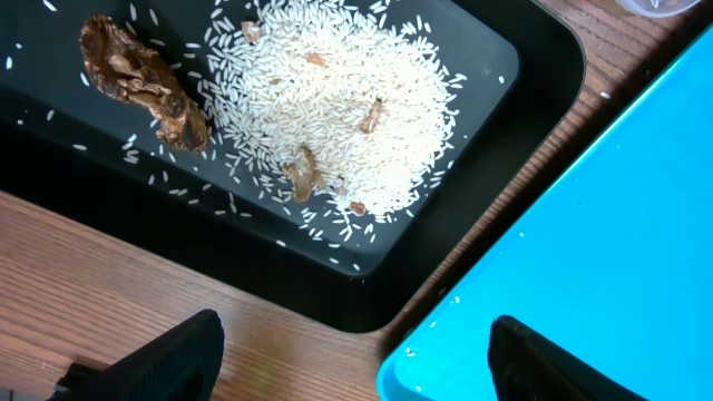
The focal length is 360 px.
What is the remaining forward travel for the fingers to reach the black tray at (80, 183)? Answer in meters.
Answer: 0.105
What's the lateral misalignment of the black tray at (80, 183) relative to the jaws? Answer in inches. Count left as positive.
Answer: +5.8
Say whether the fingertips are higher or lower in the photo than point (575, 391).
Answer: higher
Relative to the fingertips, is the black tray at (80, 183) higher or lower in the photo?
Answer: higher
